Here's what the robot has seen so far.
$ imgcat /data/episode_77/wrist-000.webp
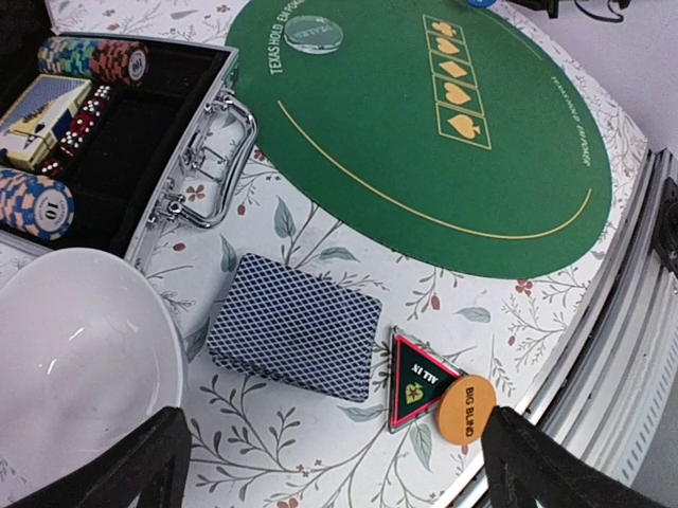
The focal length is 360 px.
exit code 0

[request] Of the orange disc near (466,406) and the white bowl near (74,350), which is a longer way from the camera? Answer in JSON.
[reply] {"estimate": "orange disc"}
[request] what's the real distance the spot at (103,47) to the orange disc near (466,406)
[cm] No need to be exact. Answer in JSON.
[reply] {"estimate_cm": 38}
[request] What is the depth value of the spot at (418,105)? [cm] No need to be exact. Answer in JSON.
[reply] {"estimate_cm": 31}
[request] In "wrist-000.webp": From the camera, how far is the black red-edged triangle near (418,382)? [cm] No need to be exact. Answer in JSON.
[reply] {"estimate_cm": 21}
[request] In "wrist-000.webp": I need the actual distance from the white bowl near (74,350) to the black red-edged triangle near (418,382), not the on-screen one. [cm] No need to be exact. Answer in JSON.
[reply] {"estimate_cm": 21}
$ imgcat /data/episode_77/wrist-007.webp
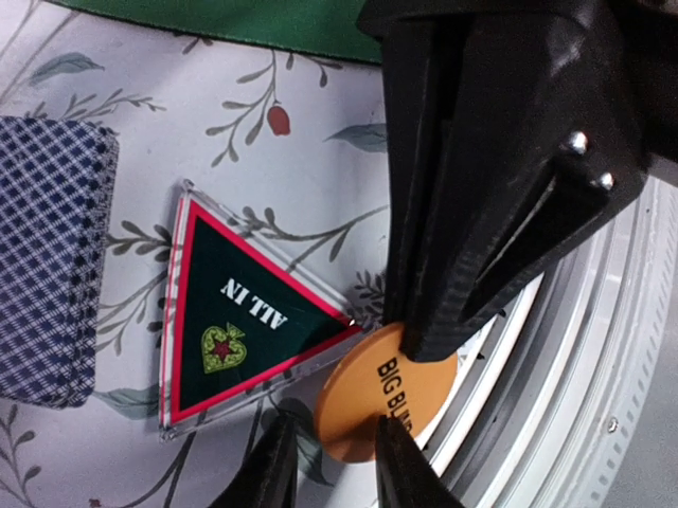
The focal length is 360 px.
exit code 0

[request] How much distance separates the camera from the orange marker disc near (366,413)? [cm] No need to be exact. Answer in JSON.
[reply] {"estimate_cm": 9}
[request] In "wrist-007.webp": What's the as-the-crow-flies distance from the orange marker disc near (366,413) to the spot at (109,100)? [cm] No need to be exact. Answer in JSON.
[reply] {"estimate_cm": 12}
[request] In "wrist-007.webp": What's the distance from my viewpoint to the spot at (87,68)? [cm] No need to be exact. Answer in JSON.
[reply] {"estimate_cm": 8}
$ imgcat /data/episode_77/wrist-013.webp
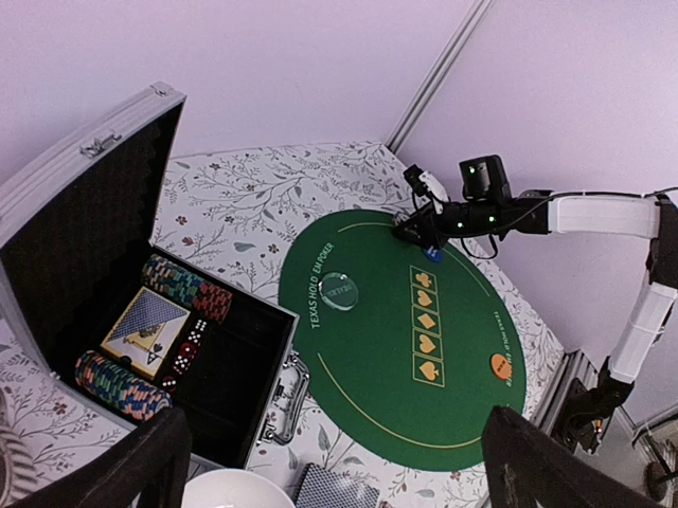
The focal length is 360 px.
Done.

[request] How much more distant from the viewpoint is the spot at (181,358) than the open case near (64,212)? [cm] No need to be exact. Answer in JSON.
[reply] {"estimate_cm": 15}
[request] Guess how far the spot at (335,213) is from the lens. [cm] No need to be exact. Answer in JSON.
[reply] {"estimate_cm": 64}
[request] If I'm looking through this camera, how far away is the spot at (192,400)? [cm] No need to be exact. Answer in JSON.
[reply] {"estimate_cm": 33}
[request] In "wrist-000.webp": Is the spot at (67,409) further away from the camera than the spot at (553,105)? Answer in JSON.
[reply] {"estimate": false}
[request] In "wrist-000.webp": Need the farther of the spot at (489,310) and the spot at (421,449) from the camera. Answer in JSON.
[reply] {"estimate": "spot at (489,310)"}
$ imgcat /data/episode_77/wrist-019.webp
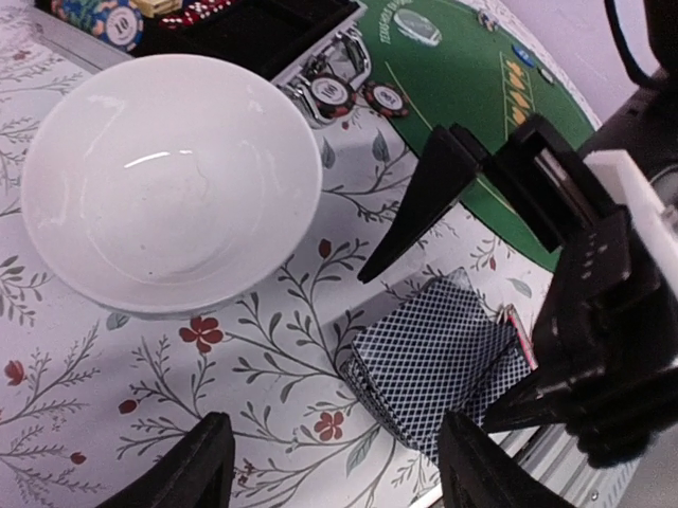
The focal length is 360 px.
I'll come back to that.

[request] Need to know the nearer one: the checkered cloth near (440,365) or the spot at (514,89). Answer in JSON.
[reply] {"estimate": "checkered cloth near (440,365)"}
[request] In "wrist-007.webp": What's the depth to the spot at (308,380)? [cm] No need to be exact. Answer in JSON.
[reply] {"estimate_cm": 10}
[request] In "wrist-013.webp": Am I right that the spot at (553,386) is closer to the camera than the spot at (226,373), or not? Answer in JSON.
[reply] {"estimate": false}
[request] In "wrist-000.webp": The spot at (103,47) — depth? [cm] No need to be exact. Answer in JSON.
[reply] {"estimate_cm": 22}
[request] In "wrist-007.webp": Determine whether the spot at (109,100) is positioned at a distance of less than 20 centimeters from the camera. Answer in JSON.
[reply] {"estimate": true}
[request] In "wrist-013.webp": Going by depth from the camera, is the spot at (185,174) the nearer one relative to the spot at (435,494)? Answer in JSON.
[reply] {"estimate": false}
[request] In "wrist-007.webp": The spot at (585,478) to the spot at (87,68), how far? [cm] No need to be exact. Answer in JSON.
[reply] {"estimate_cm": 29}
